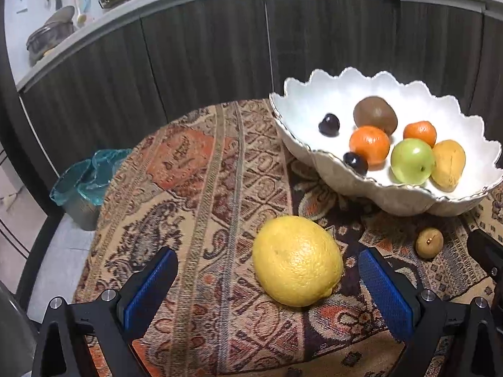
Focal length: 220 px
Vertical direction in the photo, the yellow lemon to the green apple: up.
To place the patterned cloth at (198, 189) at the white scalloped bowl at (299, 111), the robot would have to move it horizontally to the right in the image.
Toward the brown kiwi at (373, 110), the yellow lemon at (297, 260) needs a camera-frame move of 4.4 in right, 5.1 in up and 4.8 in forward.
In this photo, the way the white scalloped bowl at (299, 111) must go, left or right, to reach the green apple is right.
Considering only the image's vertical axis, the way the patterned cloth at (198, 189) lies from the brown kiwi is down.
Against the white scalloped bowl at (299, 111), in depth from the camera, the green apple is closer.
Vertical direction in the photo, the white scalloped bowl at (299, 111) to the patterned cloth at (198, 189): down.
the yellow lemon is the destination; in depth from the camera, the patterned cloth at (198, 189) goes closer
